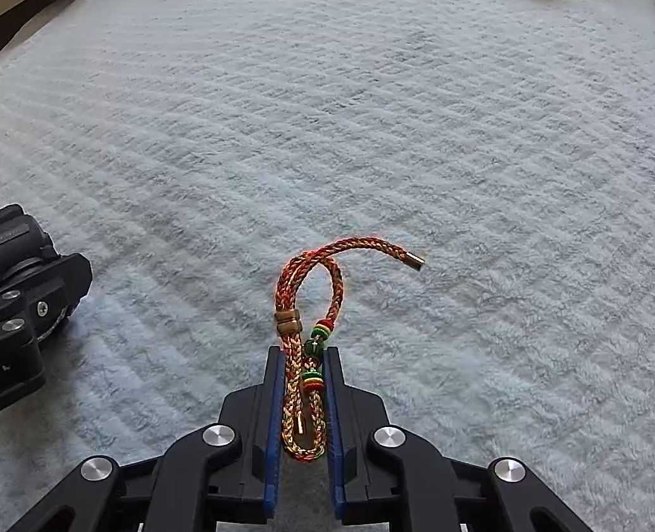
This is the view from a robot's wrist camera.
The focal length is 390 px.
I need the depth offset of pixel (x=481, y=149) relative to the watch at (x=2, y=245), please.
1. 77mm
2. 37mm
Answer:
1.
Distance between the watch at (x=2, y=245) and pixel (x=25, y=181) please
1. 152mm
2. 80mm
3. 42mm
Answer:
1.
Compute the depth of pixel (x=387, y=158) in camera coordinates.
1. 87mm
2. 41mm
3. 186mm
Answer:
3.
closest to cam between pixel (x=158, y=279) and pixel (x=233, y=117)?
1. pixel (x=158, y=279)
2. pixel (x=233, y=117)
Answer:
1.
